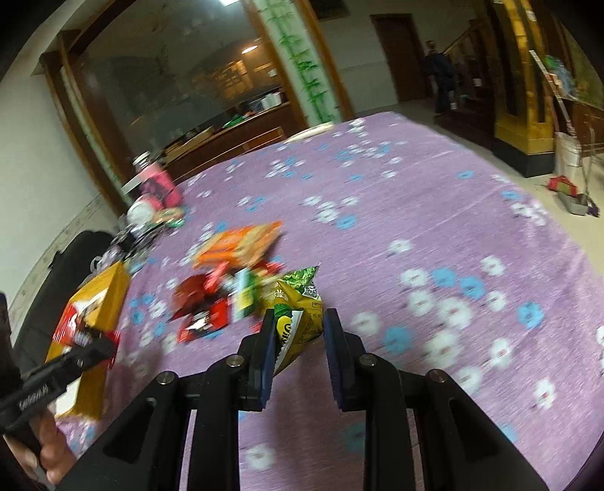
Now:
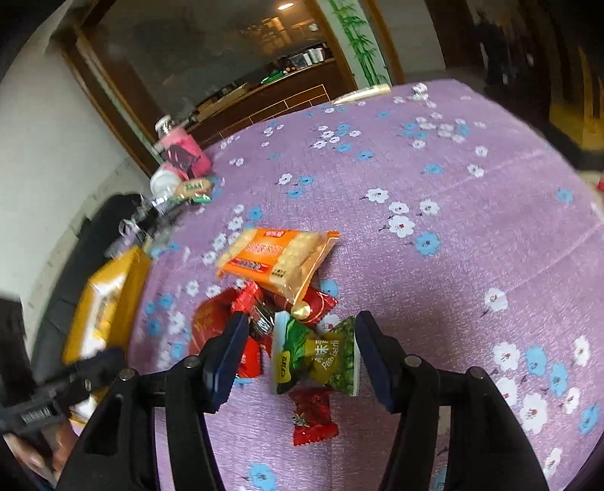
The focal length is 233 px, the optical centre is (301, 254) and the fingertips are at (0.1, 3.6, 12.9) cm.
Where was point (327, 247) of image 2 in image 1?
[273, 234]
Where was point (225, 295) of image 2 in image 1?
[200, 277]
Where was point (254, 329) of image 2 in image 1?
[221, 292]
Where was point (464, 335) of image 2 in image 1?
[373, 271]
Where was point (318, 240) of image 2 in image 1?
[267, 229]
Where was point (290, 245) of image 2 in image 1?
[247, 234]
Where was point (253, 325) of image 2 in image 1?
[220, 290]
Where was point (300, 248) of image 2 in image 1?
[254, 234]
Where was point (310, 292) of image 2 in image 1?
[261, 263]
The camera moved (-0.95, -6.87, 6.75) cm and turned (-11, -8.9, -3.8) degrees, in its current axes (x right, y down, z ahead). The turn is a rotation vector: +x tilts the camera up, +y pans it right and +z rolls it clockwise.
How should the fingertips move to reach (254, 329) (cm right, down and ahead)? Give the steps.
Match in image 1: (221, 292)
Lens distortion: small
Corrected for the turn = (221, 292) rotated by (11, 8.9, 3.8) degrees = (260, 242)
Disparity in y = 242 - 329 = -87 px
Pixels from centre = 242 - 254 = -12 px
Depth = (focal length × move down - pixels from centre × move ahead) / disparity = (233 × (-6.87) - (-12) × 6.75) / (-87) = (-1600.71 - (-81)) / (-87) = -1519.71 / (-87) = 17.5 cm
Right of the camera ≈ -3.7 cm
Down from the camera ≈ 5.9 cm
From the fingertips = (right, down, depth) - fingertips = (-3.7, 5.9, 17.5) - (0.1, 3.6, 12.9) = (-3.8, 2.3, 4.6) cm
Between the fingers? no
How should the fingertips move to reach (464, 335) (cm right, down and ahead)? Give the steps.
Match in image 1: (373, 271)
Lens distortion: too large to triangulate
Depth ≈ 11.3 cm
Right of the camera ≈ 10.2 cm
Down from the camera ≈ 5.1 cm
From the fingertips = (right, down, depth) - fingertips = (10.2, 5.1, 11.3) - (0.1, 3.6, 12.9) = (10.1, 1.5, -1.6) cm
Between the fingers? no
